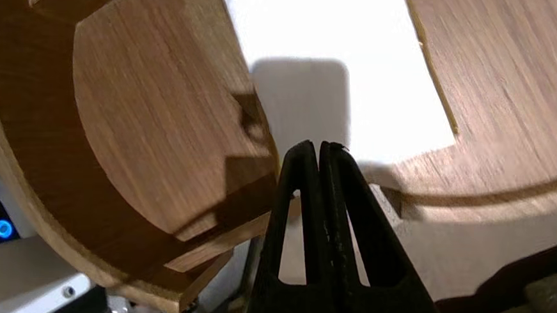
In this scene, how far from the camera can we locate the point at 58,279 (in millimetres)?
361

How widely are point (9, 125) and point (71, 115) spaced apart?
0.078 meters

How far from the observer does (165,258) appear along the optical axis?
1.156ft

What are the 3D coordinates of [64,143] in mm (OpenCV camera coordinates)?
(-192, -12, 364)

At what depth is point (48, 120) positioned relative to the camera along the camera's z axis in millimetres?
354

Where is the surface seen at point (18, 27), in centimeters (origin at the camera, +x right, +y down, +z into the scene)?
(-21.2, -10.6, 33.0)

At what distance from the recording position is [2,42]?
31.2cm

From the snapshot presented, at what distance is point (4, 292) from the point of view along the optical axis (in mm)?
293

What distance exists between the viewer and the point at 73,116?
390mm

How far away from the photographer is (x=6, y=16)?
0.316m

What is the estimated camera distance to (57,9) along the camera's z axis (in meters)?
0.373

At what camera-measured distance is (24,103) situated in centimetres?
32.9

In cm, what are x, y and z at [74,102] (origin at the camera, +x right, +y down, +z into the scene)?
(-19.7, -5.2, 39.2)
